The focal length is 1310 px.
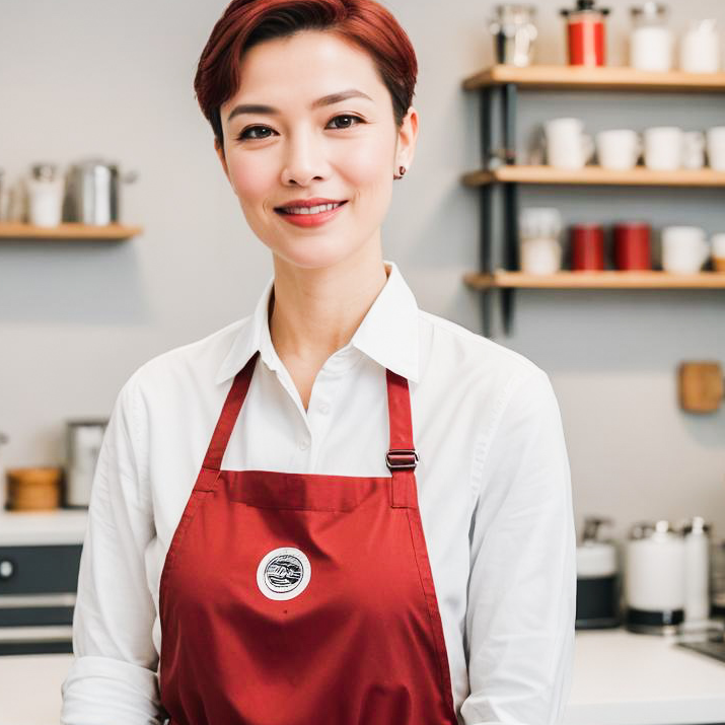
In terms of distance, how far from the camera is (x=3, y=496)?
3942mm

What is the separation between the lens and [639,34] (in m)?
3.93

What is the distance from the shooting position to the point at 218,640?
1390 millimetres

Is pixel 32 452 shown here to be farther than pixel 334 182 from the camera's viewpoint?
Yes

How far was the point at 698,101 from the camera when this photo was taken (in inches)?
164

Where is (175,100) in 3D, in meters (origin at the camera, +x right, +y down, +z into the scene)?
(-0.58, -0.81, 4.01)

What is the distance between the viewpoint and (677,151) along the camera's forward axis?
394cm

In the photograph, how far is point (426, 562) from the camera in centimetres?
139

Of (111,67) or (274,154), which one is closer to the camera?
(274,154)

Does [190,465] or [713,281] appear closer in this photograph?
[190,465]

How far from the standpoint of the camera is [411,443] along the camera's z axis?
145cm

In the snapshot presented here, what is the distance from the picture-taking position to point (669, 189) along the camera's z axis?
13.7ft

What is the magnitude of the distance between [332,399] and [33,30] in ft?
9.31

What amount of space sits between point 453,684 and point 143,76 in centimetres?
296

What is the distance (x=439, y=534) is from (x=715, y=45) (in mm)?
2982

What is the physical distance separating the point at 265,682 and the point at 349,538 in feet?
0.58

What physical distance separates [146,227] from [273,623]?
9.15 ft

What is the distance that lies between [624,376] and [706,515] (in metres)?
0.51

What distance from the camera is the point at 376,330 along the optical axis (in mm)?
1501

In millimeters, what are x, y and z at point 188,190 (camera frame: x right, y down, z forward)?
(-539, -533, 4028)

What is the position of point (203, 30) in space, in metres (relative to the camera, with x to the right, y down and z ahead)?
(-0.49, -1.03, 4.03)
